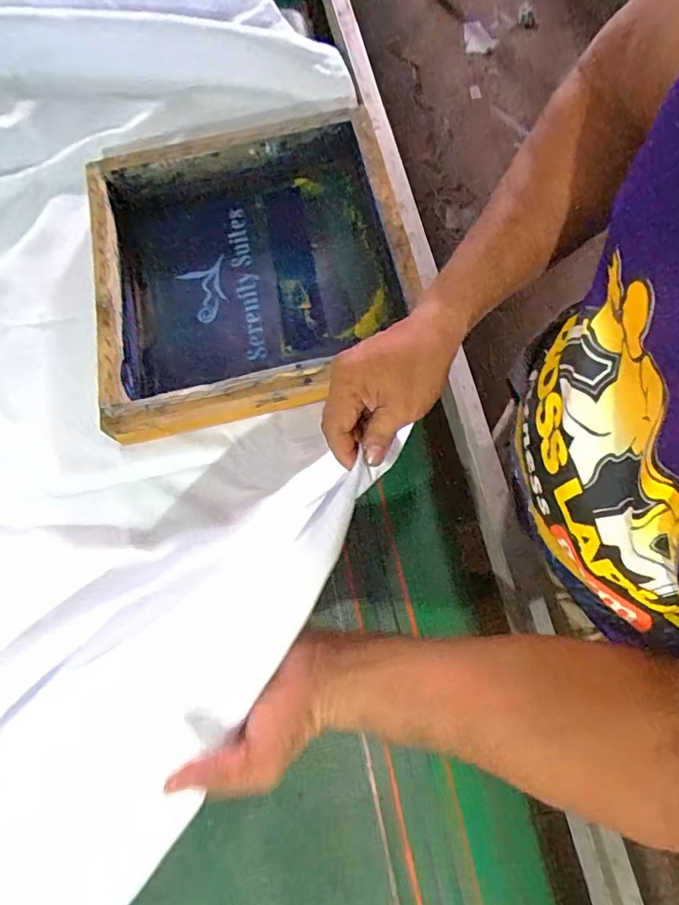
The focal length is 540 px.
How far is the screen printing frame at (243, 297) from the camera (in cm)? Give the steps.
Opposite edges: (94, 306), (408, 241)
Real size ≈ 35.0 cm
Size in pixels = √((408 - 94)² + (306 - 241)²) = 321 px
Depth = focal length · real size / size in pixels = 540 · 35.0 / 321 = 58.9 cm
